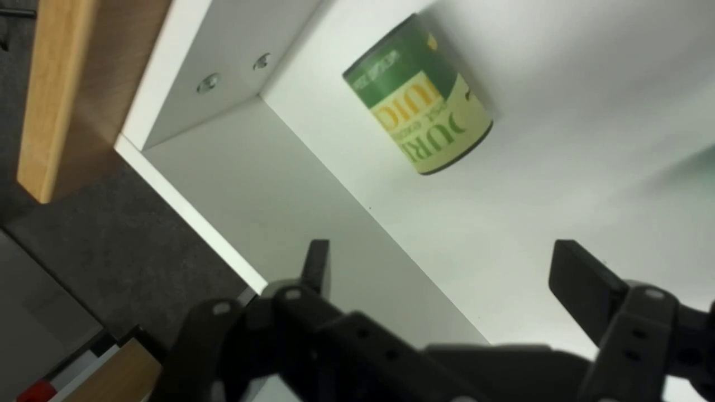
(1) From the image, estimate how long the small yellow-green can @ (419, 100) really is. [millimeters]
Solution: 61 mm
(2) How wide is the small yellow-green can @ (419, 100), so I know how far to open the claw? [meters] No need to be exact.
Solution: 0.04 m
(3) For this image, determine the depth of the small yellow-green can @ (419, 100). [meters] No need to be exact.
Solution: 0.17 m
